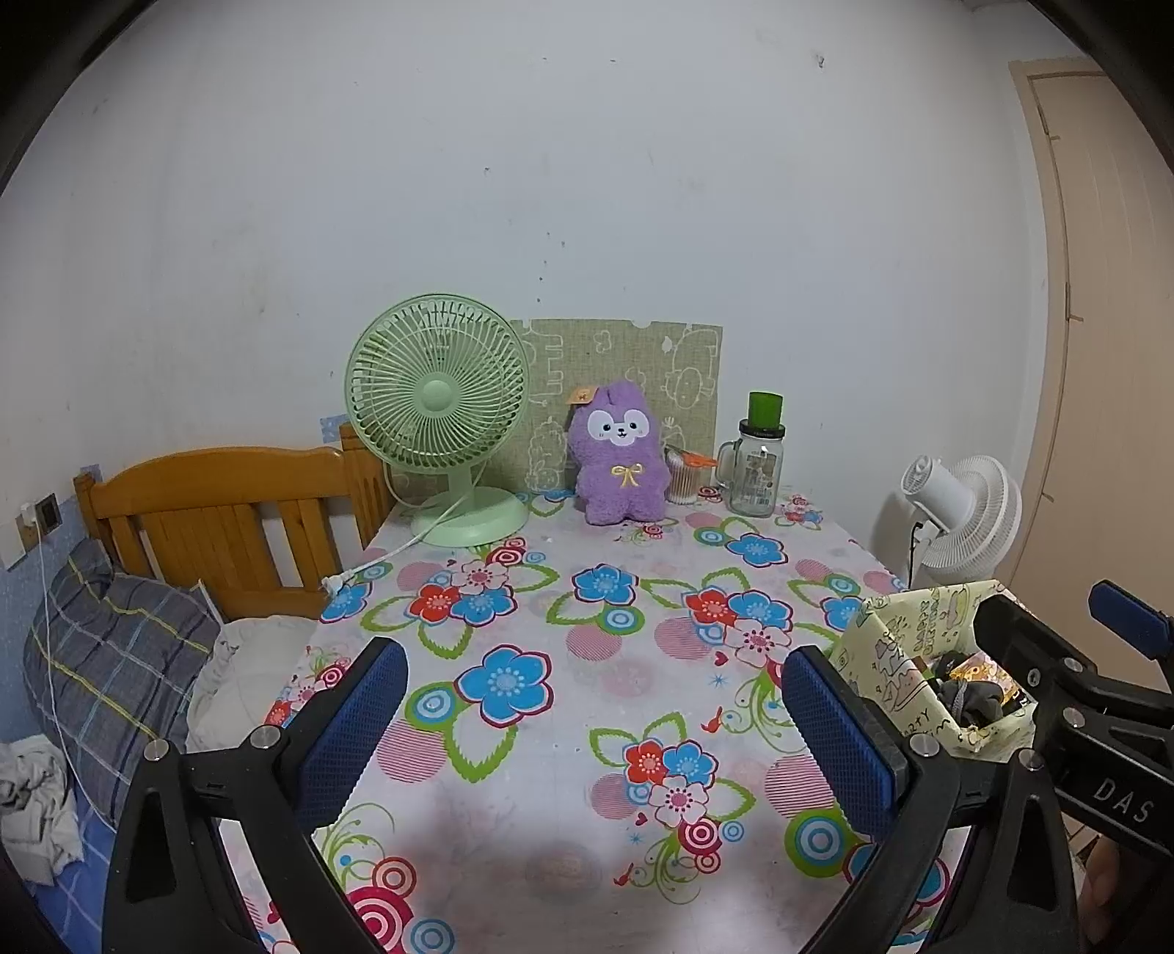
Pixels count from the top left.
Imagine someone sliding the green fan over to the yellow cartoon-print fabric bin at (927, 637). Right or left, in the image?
right
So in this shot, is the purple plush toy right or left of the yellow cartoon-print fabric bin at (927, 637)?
left
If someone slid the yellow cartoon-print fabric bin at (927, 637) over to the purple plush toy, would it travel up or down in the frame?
up
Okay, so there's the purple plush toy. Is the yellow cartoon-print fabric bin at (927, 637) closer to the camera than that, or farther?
closer
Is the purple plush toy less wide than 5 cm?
no
